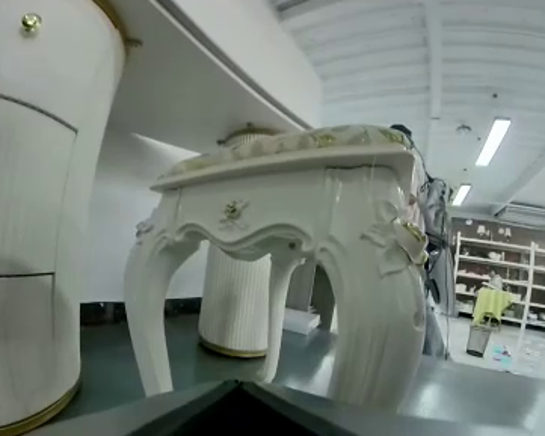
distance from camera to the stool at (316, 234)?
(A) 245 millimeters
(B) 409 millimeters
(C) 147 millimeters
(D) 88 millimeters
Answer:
C
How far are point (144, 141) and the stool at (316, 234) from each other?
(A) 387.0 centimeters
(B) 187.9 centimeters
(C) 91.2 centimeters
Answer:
C
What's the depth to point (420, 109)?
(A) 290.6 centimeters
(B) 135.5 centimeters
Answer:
A
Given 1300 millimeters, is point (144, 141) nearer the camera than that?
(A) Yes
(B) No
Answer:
A
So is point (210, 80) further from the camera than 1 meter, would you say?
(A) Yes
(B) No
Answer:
B
